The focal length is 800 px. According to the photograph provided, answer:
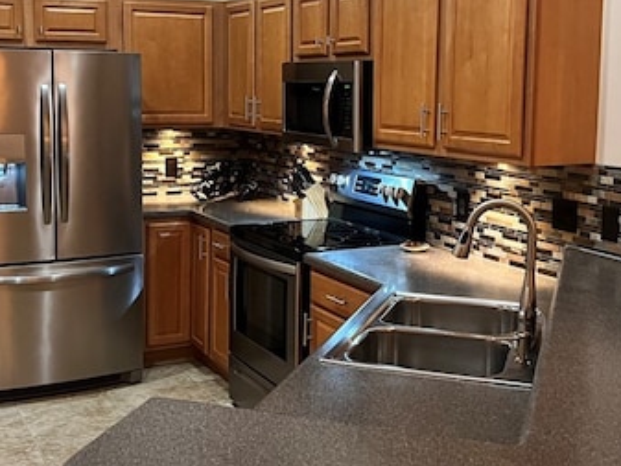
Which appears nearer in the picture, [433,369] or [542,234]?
[433,369]

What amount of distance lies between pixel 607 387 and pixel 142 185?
3.56 m

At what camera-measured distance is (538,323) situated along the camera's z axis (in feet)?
7.96

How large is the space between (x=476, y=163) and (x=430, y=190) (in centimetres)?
31

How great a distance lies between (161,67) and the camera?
15.1 ft

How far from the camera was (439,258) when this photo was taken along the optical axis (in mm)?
3348

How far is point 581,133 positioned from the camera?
2.78m

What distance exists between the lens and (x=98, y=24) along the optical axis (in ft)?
14.5

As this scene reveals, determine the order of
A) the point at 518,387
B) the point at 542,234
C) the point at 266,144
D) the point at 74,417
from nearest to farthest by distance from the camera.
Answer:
the point at 518,387 < the point at 542,234 < the point at 74,417 < the point at 266,144

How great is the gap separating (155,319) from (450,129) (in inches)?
91.8

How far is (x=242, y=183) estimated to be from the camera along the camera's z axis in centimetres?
518

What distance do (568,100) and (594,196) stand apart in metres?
0.37

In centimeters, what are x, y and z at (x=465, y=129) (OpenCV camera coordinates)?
(57, -38, 293)

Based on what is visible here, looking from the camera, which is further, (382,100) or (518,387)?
(382,100)

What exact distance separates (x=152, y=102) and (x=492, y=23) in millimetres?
2448

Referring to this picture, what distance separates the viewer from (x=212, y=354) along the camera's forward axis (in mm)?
4486

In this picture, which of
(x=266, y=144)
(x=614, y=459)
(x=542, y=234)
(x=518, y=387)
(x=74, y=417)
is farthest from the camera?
(x=266, y=144)

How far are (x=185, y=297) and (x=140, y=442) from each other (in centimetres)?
349

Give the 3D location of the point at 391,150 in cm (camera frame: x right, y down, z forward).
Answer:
(34, -35, 337)

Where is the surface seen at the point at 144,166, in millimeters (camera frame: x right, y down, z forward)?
(-1047, -421, 5004)

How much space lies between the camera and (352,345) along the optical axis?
7.48 ft

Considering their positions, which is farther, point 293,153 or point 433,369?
point 293,153

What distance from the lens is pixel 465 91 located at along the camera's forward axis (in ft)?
9.54
